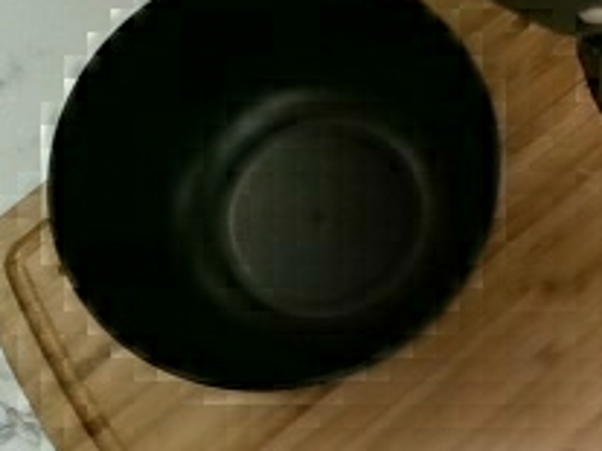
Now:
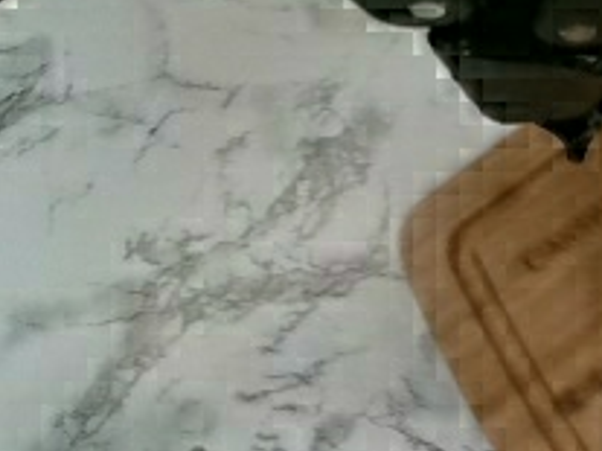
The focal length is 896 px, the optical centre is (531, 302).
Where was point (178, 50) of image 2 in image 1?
out of view
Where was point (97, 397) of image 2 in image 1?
out of view
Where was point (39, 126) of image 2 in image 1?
out of view
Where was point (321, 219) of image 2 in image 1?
out of view
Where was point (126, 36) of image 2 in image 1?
out of view
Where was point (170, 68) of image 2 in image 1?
out of view
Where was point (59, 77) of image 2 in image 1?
out of view
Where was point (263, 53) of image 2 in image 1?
out of view
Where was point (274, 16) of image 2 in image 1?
out of view
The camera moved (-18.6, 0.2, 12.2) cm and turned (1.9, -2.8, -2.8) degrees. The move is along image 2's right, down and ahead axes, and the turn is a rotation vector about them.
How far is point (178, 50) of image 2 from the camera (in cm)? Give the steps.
Match in image 1: out of view, so can't triangulate
Depth ≈ 34.4 cm
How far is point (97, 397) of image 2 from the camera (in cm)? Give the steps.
Match in image 1: out of view, so can't triangulate
Depth ≈ 30.9 cm
